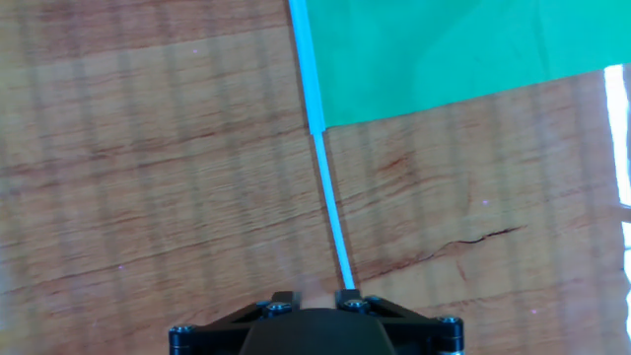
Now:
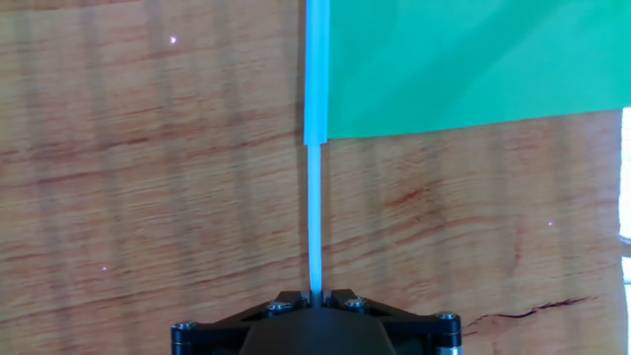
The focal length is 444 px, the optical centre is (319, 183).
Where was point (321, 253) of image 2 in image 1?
[336, 206]
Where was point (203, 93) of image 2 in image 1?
[250, 99]
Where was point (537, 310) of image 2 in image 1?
[486, 237]
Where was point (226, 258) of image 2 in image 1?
[270, 213]
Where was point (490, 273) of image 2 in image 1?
[452, 213]
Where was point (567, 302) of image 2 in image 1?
[506, 230]
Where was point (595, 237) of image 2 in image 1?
[522, 184]
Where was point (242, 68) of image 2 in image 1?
[275, 81]
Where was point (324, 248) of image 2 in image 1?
[337, 202]
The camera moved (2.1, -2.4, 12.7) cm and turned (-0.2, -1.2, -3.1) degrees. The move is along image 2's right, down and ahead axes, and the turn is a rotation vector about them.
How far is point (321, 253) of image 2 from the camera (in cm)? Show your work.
Same point in image 1: (336, 206)
Lens distortion: small
Corrected for the turn = (336, 206) rotated by (0.2, 1.2, 3.1) degrees = (344, 206)
Shift in y = 206 − 253 = -47 px
Pixels from centre = 206 − 183 = 23 px
Depth = (focal length × move down − pixels from centre × move ahead) ÷ shift = (444 × (-2.4) − 23 × 12.7) ÷ (-47) = (-1065.6 − 292.1) ÷ (-47) = -1357.7 ÷ (-47) = 28.9 cm
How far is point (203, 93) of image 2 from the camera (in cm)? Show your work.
Same point in image 1: (250, 99)
Lens distortion: small
Corrected for the turn = (250, 99) rotated by (0.2, 1.2, 3.1) degrees = (264, 94)
Shift in x = 264 − 203 = 61 px
Pixels from centre = 264 − 319 = -55 px
Depth = (focal length × move right − pixels from centre × move ahead) ÷ shift = (444 × 2.1 − (-55) × 12.7) ÷ 61 = (932.4 − (-698.5)) ÷ 61 = 1630.9 ÷ 61 = 26.7 cm
